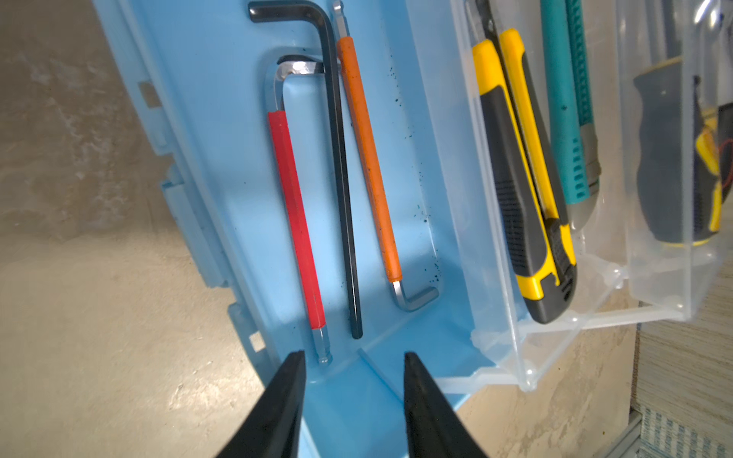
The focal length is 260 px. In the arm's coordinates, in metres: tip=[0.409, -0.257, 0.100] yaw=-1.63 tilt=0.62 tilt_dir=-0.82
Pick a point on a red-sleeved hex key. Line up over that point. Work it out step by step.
Red-sleeved hex key: pixel (297, 221)
Where the gripper would land: (293, 300)
Gap right in the picture ≈ 0.000 m
Gap up in the picture ≈ 0.048 m
Picture right, in the arm's axes = (cos(yaw), sin(yaw)) = (cos(-1.63), sin(-1.63)) = (-0.059, -0.998)
Picture up, in the arm's axes = (-sin(yaw), cos(yaw)) = (0.998, -0.059)
Move = gap right × picture right + gap up × picture up = 0.000 × (-0.059, -0.998) + 0.048 × (0.998, -0.059) = (0.048, -0.003) m
Goal = tip + move = (0.409, -0.257) + (0.048, -0.003) = (0.457, -0.260) m
Distance to move = √(0.048² + (-0.003)²) = 0.048 m
Lined up before moving (within 0.02 m)? 0.048 ≥ 0.02, so no
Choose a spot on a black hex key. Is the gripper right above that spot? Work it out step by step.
Black hex key: pixel (343, 178)
Where the gripper would land: (293, 300)
Gap right in the picture ≈ 0.031 m
Gap up in the picture ≈ 0.075 m
Picture right, in the arm's axes = (cos(yaw), sin(yaw)) = (cos(-1.63), sin(-1.63)) = (-0.059, -0.998)
Picture up, in the arm's axes = (-sin(yaw), cos(yaw)) = (0.998, -0.059)
Move = gap right × picture right + gap up × picture up = 0.031 × (-0.059, -0.998) + 0.075 × (0.998, -0.059) = (0.073, -0.035) m
Goal = tip + move = (0.409, -0.257) + (0.073, -0.035) = (0.482, -0.292) m
Distance to move = √(0.073² + (-0.035)²) = 0.081 m
Lined up (within 0.02 m)? 0.081 ≥ 0.02, so no
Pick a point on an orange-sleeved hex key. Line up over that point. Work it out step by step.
Orange-sleeved hex key: pixel (370, 158)
Where the gripper would land: (293, 300)
Gap right in the picture ≈ 0.050 m
Gap up in the picture ≈ 0.088 m
Picture right, in the arm's axes = (cos(yaw), sin(yaw)) = (cos(-1.63), sin(-1.63)) = (-0.059, -0.998)
Picture up, in the arm's axes = (-sin(yaw), cos(yaw)) = (0.998, -0.059)
Move = gap right × picture right + gap up × picture up = 0.050 × (-0.059, -0.998) + 0.088 × (0.998, -0.059) = (0.085, -0.055) m
Goal = tip + move = (0.409, -0.257) + (0.085, -0.055) = (0.494, -0.312) m
Distance to move = √(0.085² + (-0.055)²) = 0.101 m
Lined up before moving (within 0.02 m)? 0.101 ≥ 0.02, so no
